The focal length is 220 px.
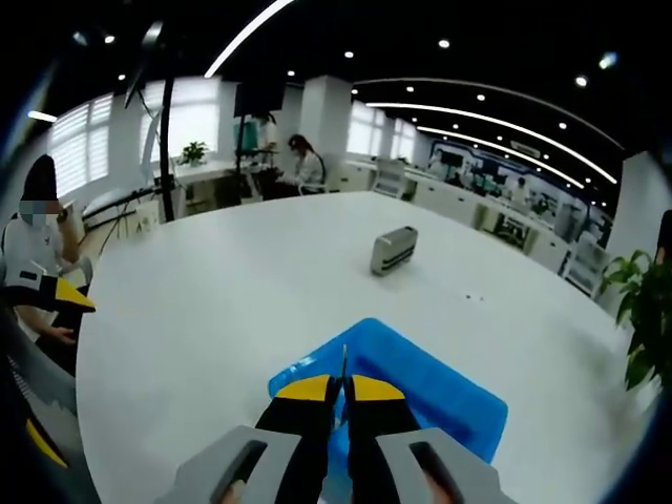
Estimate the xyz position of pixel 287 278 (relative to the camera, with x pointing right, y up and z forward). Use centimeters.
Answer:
(-8.1, -1.6, 34.2)

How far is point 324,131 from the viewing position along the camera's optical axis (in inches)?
137.27

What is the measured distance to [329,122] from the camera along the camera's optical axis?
3.418 metres

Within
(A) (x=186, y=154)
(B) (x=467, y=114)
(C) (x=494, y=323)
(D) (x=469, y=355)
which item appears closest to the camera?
(D) (x=469, y=355)

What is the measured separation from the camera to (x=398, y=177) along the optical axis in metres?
2.666

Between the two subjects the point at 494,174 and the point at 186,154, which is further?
the point at 494,174

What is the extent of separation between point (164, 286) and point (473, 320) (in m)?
0.495

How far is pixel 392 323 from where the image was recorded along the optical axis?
28.1cm

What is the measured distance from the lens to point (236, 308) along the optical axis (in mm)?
269

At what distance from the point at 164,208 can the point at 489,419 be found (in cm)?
99.1

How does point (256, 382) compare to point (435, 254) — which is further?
point (435, 254)

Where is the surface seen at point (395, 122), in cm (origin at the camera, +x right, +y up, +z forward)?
(153.8, 398.6, 496.0)

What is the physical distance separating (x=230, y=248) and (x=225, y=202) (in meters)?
2.301

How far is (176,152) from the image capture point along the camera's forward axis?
2.815m

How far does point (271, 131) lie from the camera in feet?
6.802

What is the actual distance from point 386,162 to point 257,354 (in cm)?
300.5

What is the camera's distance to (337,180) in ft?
11.421

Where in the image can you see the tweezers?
(343, 365)
